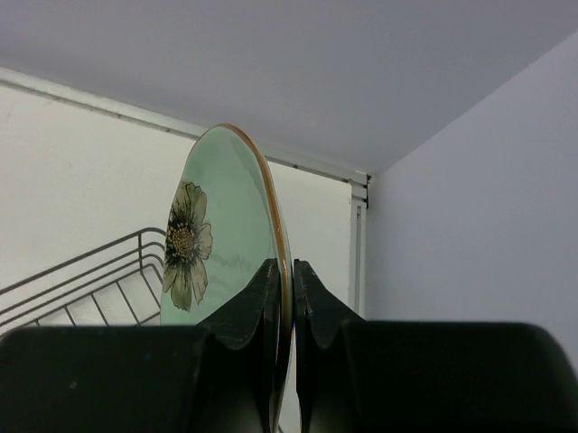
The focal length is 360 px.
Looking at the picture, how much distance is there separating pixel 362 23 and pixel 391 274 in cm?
37.4

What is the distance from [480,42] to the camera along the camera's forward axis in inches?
16.01

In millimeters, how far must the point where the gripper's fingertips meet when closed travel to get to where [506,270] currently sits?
358

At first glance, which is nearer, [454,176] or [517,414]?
[517,414]

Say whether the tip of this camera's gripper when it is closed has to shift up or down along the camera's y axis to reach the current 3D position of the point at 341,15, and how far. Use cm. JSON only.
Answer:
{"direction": "up", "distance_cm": 24.3}

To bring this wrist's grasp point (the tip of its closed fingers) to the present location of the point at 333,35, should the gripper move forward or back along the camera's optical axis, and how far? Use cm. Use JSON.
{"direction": "forward", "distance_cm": 26.8}

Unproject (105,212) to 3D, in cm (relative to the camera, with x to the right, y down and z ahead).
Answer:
(-24.4, -0.4, 47.9)

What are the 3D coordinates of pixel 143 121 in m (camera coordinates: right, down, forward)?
(-0.220, -0.145, 0.547)

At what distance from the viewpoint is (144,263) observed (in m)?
0.475

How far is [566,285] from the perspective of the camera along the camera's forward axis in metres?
0.339

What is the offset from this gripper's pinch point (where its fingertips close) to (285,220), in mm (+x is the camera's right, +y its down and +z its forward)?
(0, -12, 428)

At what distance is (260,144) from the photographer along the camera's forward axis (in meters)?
0.623

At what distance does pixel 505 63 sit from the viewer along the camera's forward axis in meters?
0.431

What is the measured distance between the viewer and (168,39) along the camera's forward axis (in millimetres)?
444

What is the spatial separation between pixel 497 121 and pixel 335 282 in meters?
0.325

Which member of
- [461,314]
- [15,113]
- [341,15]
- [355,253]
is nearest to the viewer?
[341,15]

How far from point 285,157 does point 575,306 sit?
1.461 feet

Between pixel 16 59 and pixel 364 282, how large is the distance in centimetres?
62.7

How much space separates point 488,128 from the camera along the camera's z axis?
1.551 feet

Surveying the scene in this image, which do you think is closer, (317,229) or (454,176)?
(454,176)

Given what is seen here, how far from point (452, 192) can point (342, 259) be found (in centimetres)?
19.8

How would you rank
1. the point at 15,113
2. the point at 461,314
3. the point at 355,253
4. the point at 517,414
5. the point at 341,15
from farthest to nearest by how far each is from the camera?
the point at 355,253, the point at 15,113, the point at 461,314, the point at 341,15, the point at 517,414

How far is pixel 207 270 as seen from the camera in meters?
0.233

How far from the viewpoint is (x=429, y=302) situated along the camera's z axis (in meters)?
0.494

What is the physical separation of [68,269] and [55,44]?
29.9 cm

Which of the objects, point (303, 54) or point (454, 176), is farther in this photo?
point (454, 176)

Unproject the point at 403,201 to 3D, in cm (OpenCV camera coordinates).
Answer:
(19.9, -2.3, 60.3)
